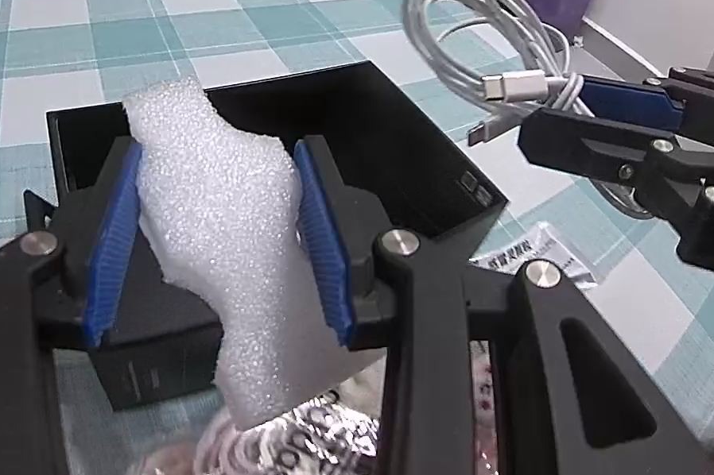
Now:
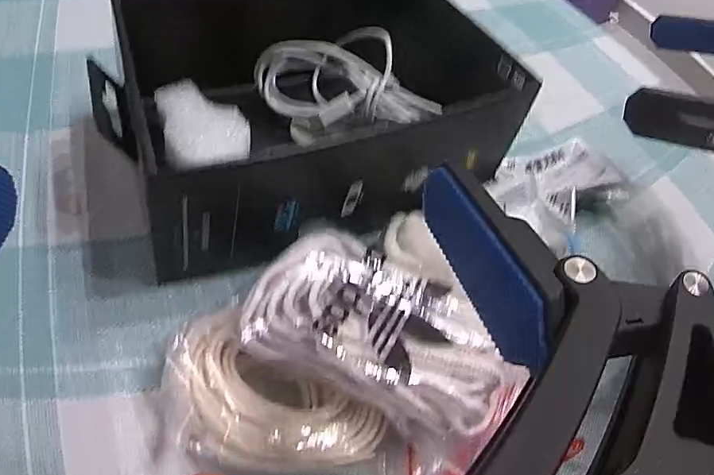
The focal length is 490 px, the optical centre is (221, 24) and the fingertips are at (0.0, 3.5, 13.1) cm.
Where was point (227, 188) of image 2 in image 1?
[171, 349]
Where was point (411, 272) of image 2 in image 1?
[363, 412]
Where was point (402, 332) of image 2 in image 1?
[353, 472]
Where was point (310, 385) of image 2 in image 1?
out of view
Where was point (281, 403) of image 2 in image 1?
out of view
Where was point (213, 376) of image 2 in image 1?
out of view
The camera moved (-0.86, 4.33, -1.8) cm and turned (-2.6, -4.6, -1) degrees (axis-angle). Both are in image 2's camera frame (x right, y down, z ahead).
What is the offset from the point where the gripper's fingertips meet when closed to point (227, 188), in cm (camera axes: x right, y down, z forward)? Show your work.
In image 1: (171, 349)
Lens distortion: too large to triangulate
Depth by eye ≈ 15.3 cm
Right of the camera ≈ 0.2 cm
Down from the camera ≈ 5.4 cm
From the fingertips = (right, down, depth) - fingertips = (0.2, 5.4, 15.3) - (0.0, 3.5, 13.1) = (0.2, 1.9, 2.2) cm
Between the fingers? no
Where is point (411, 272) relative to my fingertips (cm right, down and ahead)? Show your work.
In image 1: (363, 412)
Lens distortion: too large to triangulate
Depth by eye ≈ 14.9 cm
Right of the camera ≈ 6.8 cm
Down from the camera ≈ 8.9 cm
From the fingertips = (right, down, depth) - fingertips = (6.8, 8.9, 14.9) - (0.0, 3.5, 13.1) = (6.8, 5.4, 1.8) cm
Between the fingers? no
